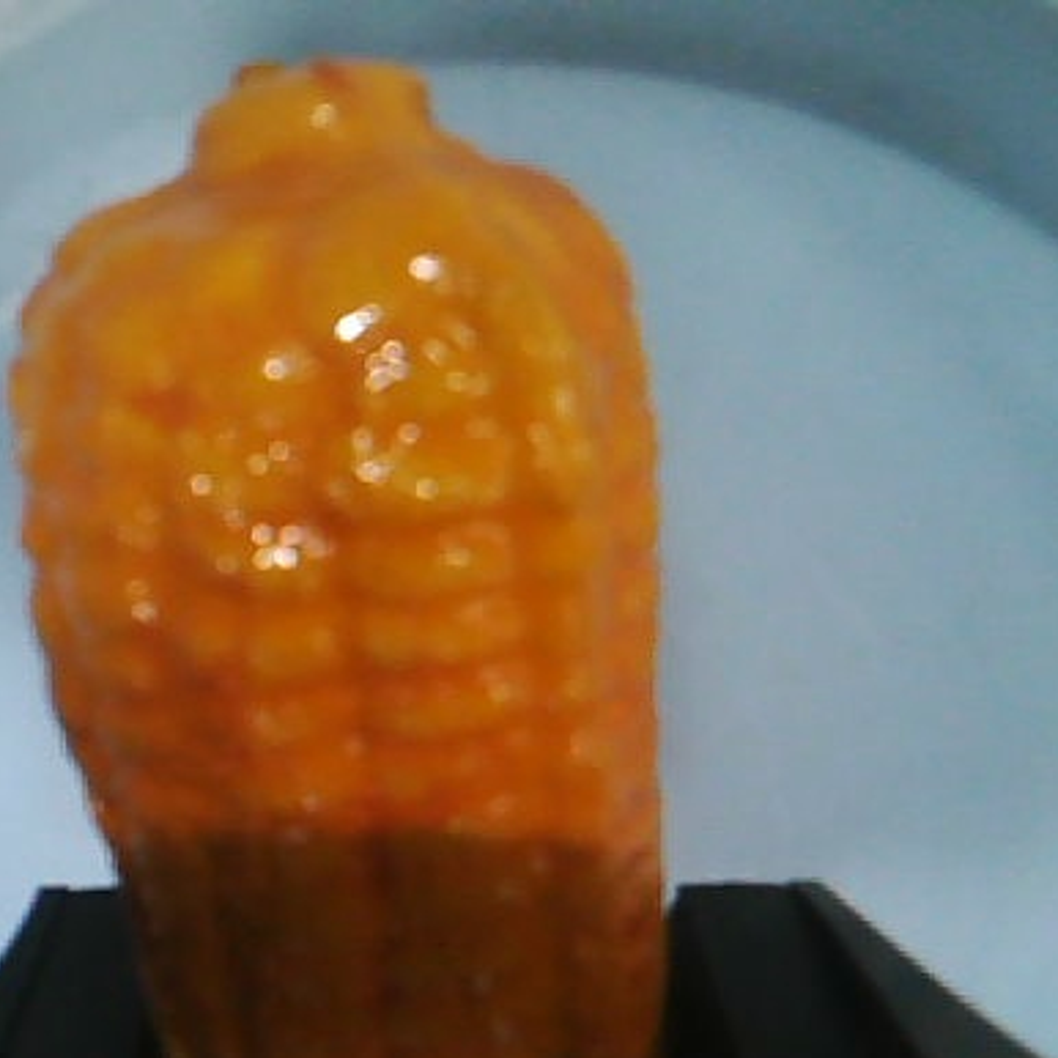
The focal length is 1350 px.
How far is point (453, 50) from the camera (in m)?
0.13
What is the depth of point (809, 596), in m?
0.14
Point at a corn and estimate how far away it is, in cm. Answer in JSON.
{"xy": [327, 396], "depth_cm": 7.6}
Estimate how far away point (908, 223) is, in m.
0.13
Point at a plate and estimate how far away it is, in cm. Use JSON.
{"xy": [968, 275], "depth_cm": 12.6}
